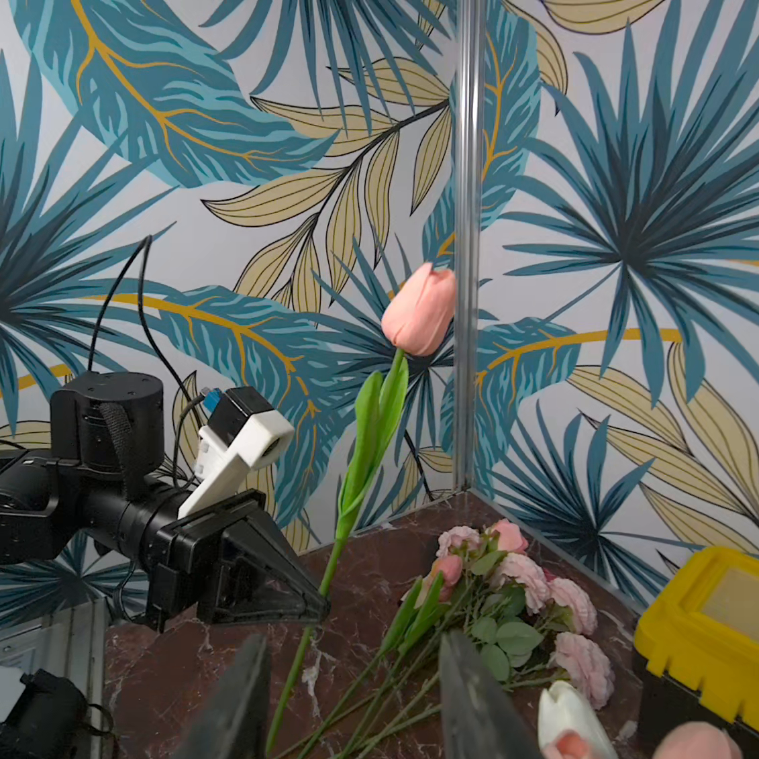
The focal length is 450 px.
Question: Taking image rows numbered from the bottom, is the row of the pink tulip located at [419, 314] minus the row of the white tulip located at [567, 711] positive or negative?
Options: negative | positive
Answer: positive

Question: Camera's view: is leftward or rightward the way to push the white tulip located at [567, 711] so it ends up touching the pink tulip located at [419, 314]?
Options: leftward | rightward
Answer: leftward

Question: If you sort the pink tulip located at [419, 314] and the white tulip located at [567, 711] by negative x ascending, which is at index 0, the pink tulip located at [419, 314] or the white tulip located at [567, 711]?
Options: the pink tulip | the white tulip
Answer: the white tulip

